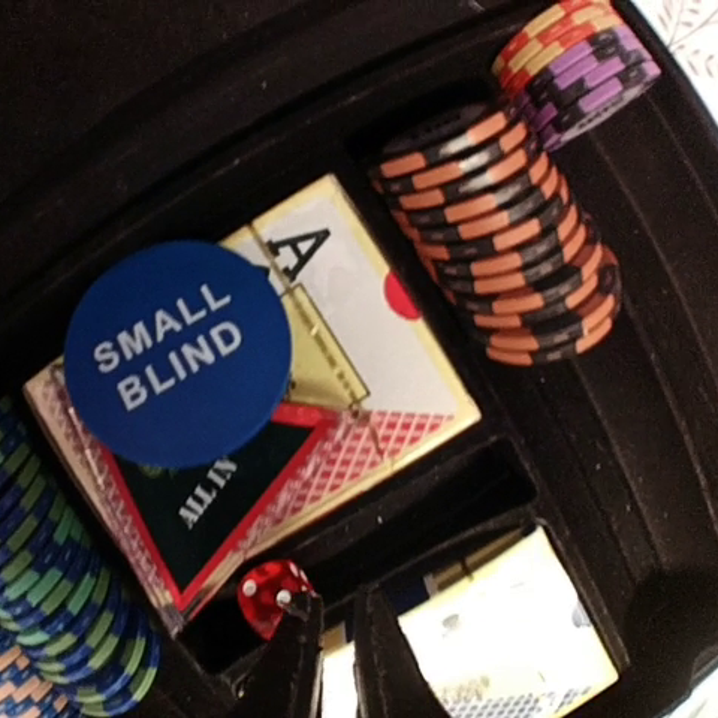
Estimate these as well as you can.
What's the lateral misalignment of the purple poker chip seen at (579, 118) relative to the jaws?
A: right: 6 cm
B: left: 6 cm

A

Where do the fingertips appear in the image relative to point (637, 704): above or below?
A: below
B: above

B

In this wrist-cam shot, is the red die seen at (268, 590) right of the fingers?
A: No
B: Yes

A

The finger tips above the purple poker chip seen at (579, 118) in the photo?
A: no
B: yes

A

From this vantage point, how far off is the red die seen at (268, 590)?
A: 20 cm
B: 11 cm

B

